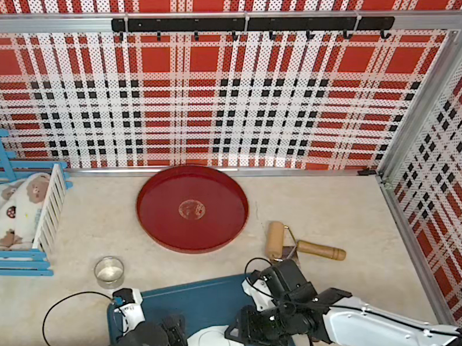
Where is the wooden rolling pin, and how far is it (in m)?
(281, 245), 1.052 m
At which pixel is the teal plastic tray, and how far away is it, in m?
(113, 312), 0.947 m
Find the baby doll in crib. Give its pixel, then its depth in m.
(6, 214), 1.055 m
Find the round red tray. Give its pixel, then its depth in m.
(199, 209), 1.143 m
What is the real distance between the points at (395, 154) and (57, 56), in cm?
94.1
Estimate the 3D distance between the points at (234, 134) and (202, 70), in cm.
24.3
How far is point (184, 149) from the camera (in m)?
1.267
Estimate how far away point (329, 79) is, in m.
1.063
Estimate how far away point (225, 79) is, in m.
1.067
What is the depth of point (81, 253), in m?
1.065
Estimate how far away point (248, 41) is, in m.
0.980
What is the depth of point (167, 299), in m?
0.978
